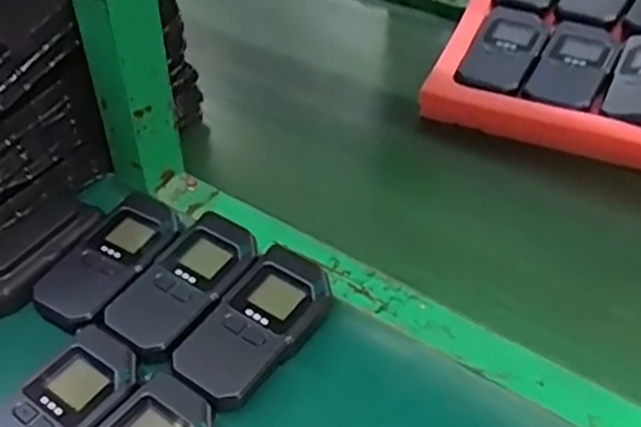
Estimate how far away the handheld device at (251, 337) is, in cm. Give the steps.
Edges: (315, 263), (199, 391)
Actual size ≈ 10.9 cm
Apparent size = √((315 - 199)² + (391 - 263)²) = 173 px
Focal length ≈ 720 px
Distance from the camera = focal length · actual size / apparent size = 720 · 10.9 / 173 = 45.4 cm
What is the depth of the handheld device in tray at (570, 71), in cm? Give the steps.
Edges: (596, 28), (554, 105)
Actual size ≈ 7.5 cm
Apparent size = √((596 - 554)² + (105 - 28)²) = 88 px
Distance from the camera = focal length · actual size / apparent size = 720 · 7.5 / 88 = 61.4 cm
